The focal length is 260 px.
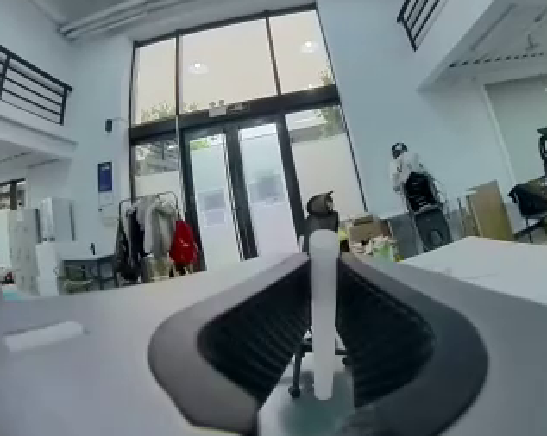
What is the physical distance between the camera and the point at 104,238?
400.1 cm

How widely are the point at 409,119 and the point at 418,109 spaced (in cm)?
21.9

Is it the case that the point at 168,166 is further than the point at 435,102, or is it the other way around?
the point at 168,166

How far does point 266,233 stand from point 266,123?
1.650 metres

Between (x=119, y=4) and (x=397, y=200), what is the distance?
5.581 m

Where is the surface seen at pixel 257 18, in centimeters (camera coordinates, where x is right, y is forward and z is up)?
(-41.2, 369.0, 341.7)

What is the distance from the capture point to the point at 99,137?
3.942 m

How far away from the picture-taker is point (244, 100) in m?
3.809

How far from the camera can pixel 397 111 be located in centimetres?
319.6

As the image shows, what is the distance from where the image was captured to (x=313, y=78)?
11.874 feet

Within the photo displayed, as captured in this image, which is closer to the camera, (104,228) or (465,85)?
(465,85)

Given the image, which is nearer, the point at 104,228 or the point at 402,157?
the point at 402,157

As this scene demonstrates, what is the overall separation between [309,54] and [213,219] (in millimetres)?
3032

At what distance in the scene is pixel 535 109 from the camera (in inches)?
107.75

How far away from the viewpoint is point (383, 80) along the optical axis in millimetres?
3187

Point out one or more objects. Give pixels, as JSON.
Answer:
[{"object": "straw", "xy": [323, 314]}]

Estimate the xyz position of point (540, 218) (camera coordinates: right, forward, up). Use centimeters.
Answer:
(342.6, 246.2, -30.4)

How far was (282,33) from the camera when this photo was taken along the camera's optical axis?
365.0 cm
